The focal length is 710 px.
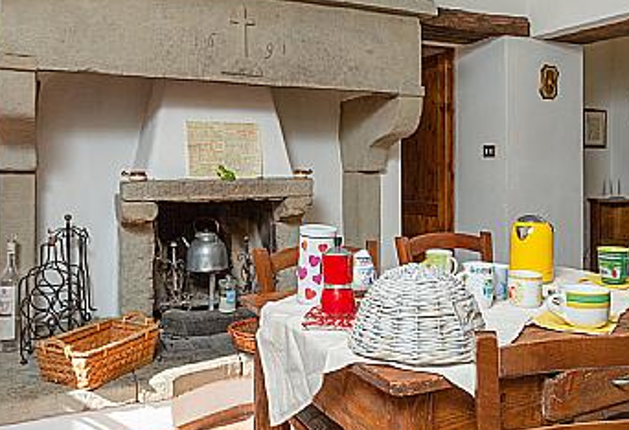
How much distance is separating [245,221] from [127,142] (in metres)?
0.82

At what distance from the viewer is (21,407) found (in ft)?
9.14

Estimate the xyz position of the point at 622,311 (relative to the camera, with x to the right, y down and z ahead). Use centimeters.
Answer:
(74, 23, 169)

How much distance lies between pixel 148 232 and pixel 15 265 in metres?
0.64

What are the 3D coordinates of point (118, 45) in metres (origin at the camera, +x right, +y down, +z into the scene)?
(-0.91, -0.80, 3.29)

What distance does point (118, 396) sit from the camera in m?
2.95

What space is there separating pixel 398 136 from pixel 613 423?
10.5 feet

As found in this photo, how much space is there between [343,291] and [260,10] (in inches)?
91.8

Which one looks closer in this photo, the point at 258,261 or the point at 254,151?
the point at 258,261

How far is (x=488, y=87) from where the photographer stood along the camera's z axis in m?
4.96

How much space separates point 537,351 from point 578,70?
443cm

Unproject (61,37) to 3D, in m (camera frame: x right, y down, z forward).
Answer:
(-1.14, -0.80, 3.18)

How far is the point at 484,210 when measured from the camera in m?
4.99

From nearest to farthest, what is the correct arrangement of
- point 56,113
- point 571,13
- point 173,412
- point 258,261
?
point 258,261 < point 173,412 < point 56,113 < point 571,13

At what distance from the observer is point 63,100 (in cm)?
375

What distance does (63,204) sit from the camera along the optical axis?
3.77 meters

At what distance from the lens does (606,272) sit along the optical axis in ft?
6.72

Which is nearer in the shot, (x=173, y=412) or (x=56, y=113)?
(x=173, y=412)

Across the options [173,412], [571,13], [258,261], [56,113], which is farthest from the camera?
[571,13]

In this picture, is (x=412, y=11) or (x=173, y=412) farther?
(x=412, y=11)

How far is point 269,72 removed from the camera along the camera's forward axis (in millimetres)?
3641

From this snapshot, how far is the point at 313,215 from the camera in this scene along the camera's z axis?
4.45 metres

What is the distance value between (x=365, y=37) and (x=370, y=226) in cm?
121
